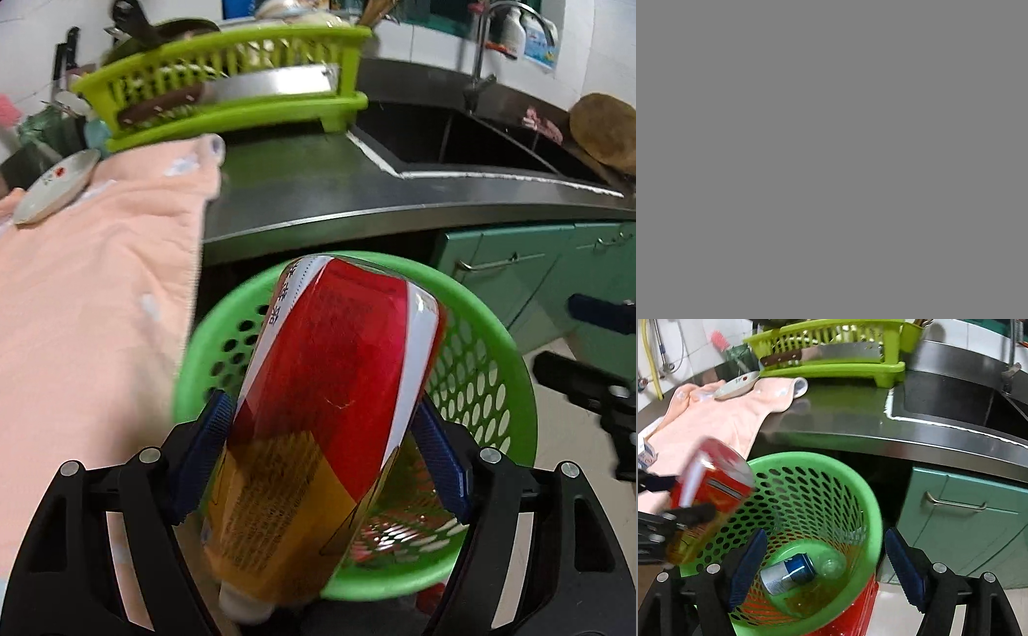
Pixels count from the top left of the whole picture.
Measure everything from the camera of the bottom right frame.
The straight-line distance between the steel bench at (x=856, y=418) and the spot at pixel (x=849, y=375) is 18.0 cm.
Measured in 3D, the distance from the spot at pixel (x=827, y=612) to the spot at pixel (x=788, y=331) is 52.1 cm.
The segment joining the spot at pixel (x=756, y=491) and the spot at pixel (x=714, y=399) has a length of 43.3 cm.
Comparing the spot at pixel (x=827, y=612) with the steel bench at (x=856, y=418), the nearer to the camera is the spot at pixel (x=827, y=612).
Of the spot at pixel (x=849, y=375) and the spot at pixel (x=679, y=447), the one nearer the lens is the spot at pixel (x=679, y=447).
The z-distance from the camera to the spot at pixel (x=808, y=560) is 35.8 cm.
The distance between the lens and the spot at pixel (x=756, y=491) is 32.6 cm.
The z-distance from the camera to the spot at pixel (x=714, y=399) is 51.7 cm.
